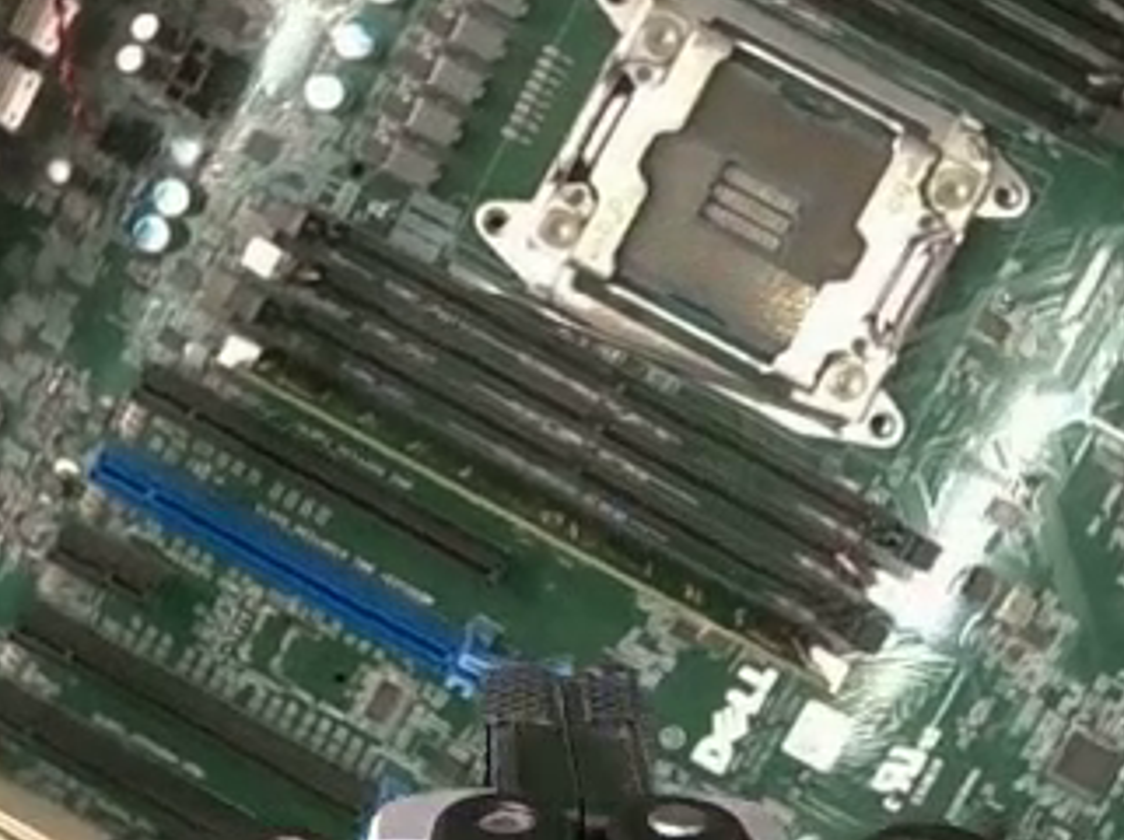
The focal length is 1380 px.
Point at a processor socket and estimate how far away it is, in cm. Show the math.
Location: (747, 211)
Edges: (579, 121), (928, 300)
Size in the image = sqrt((928 - 579)**2 + (300 - 121)**2) = 392 px
Physical size ~ 8.3 cm
Depth = focal length * physical size / size in the image = 1380 * 8.3 / 392 = 29.2 cm
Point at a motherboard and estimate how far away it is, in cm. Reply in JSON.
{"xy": [593, 201], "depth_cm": 29.9}
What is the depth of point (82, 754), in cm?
30.4
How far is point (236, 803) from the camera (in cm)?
31.1
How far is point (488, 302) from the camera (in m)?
0.30
